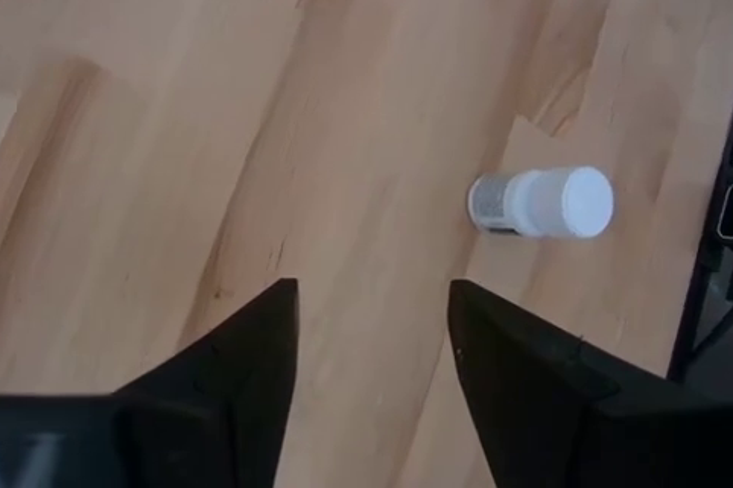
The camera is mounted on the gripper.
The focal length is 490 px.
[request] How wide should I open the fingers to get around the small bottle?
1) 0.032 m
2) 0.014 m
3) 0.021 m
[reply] 1)
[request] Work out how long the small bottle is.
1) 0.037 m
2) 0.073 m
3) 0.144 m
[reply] 2)
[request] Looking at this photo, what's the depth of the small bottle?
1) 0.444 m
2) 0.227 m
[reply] 2)
